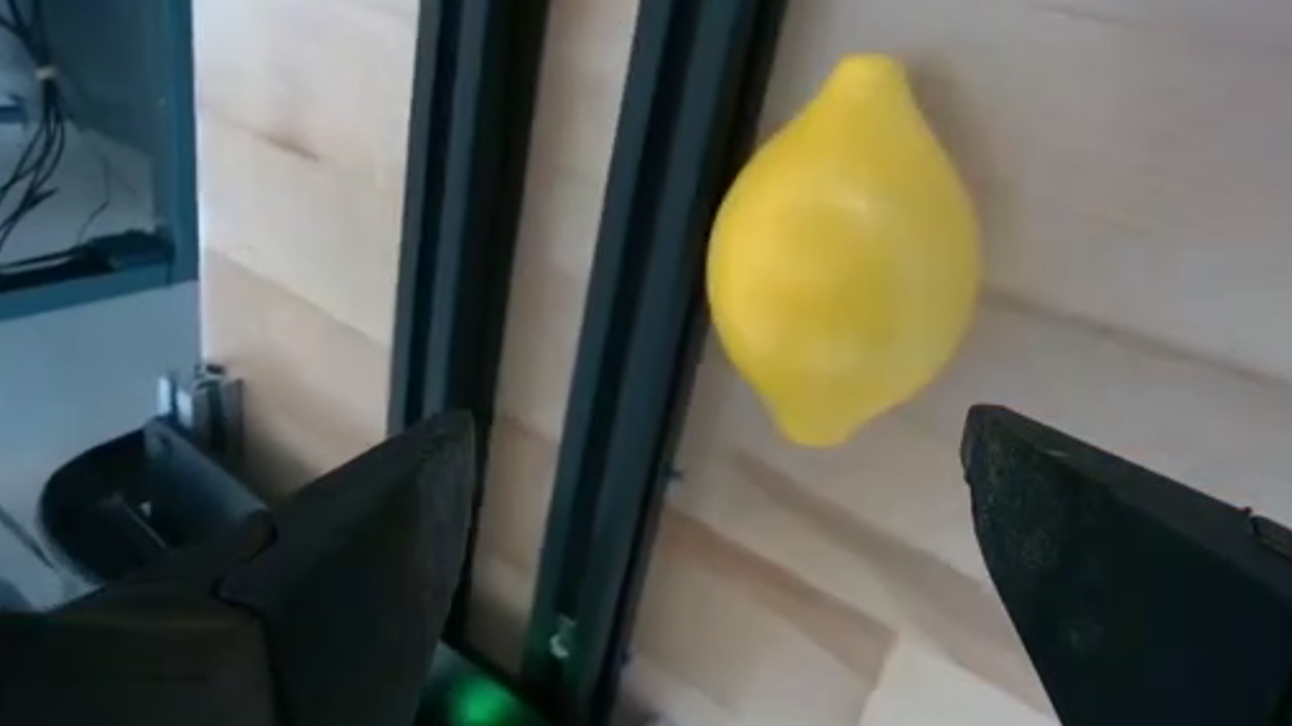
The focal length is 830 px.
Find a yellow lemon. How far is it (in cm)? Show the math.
Pixel: (844, 250)
Opposite edges: (767, 138), (929, 382)
Apparent size = sqrt((929 - 767)**2 + (382 - 138)**2) = 293 px
True size ~ 5.0 cm
Distance from the camera = focal length * true size / apparent size = 830 * 5.0 / 293 = 14.2 cm
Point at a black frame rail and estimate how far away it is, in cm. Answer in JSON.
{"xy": [666, 217], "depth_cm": 16.5}
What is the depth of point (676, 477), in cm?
19.7
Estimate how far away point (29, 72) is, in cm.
213.7
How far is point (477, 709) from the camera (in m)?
0.226
